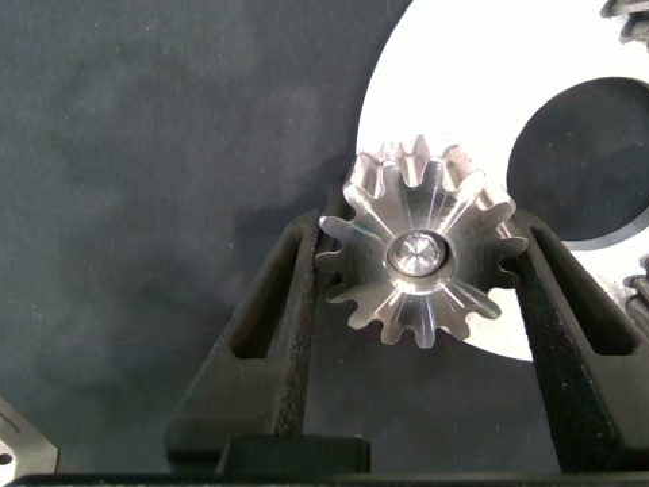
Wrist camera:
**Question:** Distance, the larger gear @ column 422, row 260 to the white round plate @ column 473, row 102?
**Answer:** approx. 4.8 centimetres

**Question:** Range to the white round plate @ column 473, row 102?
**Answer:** approx. 11.8 centimetres

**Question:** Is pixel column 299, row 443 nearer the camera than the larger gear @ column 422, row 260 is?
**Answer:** yes

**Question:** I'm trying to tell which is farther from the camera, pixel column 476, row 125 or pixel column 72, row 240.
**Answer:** pixel column 72, row 240

